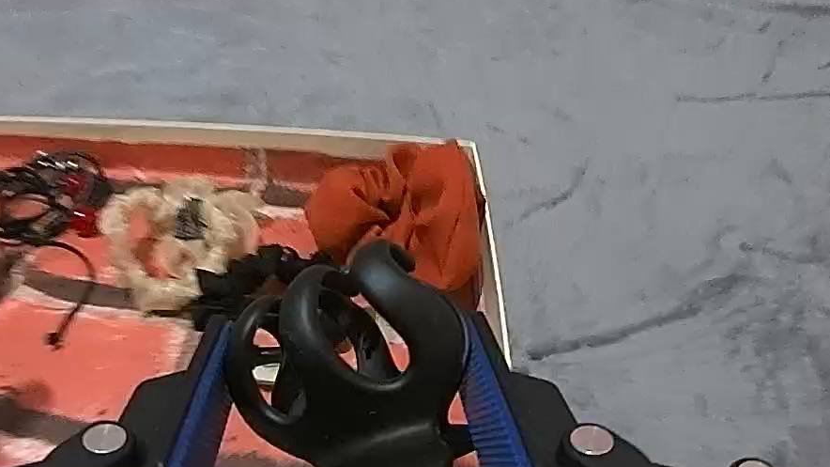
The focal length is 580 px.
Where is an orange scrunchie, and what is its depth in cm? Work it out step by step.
Position in the image: (401, 212)
Opposite edges: (308, 228), (483, 224)
Size in pixels = √((483 − 308)² + (228 − 224)²) = 175 px
Physical size ≈ 7.7 cm
Distance from the camera = focal length × physical size ÷ size in pixels = 580 × 7.7 ÷ 175 = 25.5 cm
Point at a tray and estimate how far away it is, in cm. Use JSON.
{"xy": [491, 263], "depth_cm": 23.7}
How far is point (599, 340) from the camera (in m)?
0.238
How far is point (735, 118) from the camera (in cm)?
35.8
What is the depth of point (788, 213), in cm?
27.6
